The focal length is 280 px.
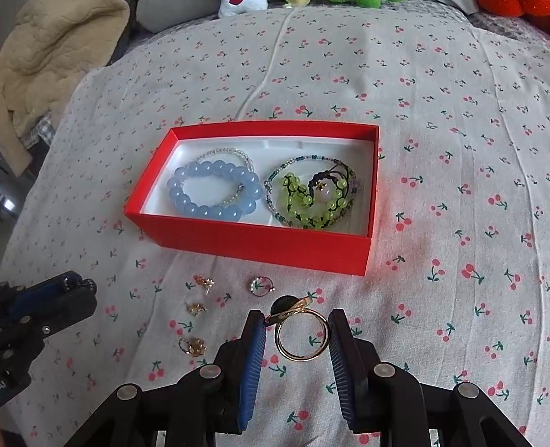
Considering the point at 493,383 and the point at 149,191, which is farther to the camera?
the point at 149,191

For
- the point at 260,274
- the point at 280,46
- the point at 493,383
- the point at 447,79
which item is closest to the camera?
the point at 493,383

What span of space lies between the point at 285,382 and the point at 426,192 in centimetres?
17.9

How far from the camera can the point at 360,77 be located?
0.924ft

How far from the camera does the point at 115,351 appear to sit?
19.3 cm

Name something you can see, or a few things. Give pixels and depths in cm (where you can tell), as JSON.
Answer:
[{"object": "red jewelry box", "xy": [250, 240], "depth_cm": 17.8}, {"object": "dark green stone", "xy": [298, 331], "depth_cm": 17.5}, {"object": "small ring", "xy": [260, 285]}, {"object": "beige blanket", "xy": [59, 35]}, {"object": "blue bead bracelet", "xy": [214, 190]}]

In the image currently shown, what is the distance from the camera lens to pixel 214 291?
0.21 metres

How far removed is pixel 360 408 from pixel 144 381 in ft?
0.59

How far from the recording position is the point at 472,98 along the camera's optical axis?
9.74 inches

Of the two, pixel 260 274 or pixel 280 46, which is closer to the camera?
pixel 260 274

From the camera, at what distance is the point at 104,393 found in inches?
6.73

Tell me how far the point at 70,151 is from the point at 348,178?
1.718 feet

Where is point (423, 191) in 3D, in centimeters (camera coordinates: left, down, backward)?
(-11.9, -2.8, -20.5)

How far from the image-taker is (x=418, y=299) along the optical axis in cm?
16.1

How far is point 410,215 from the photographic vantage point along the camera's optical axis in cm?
19.9

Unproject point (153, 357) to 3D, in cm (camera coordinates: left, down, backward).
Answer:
(9.6, 10.0, -18.5)

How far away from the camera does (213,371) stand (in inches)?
2.98

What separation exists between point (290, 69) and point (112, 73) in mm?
425
